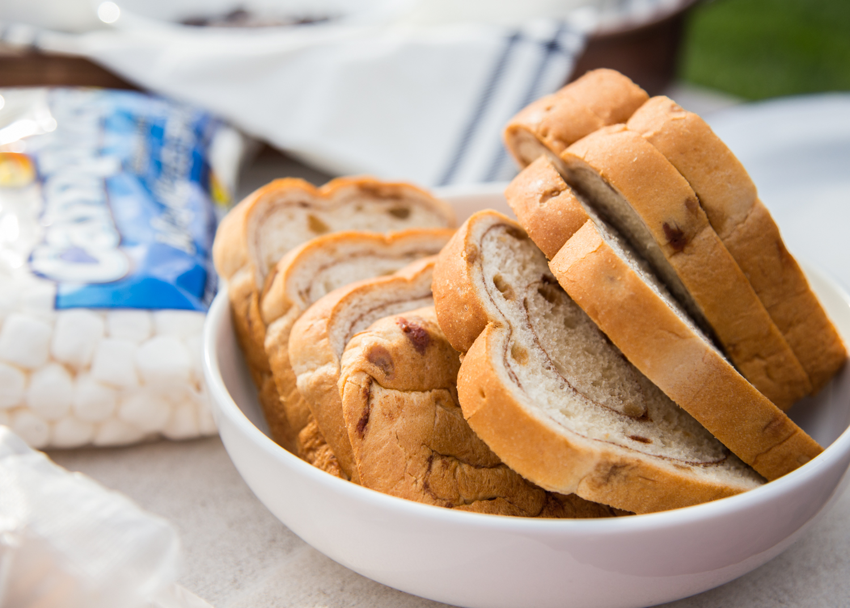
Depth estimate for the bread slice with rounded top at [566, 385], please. 11.2 in.
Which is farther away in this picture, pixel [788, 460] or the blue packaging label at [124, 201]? I'd go with the blue packaging label at [124, 201].
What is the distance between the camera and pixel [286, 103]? 20.9 in, roughly.
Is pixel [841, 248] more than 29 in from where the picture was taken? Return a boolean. false
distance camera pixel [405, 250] It's about 13.9 in away.
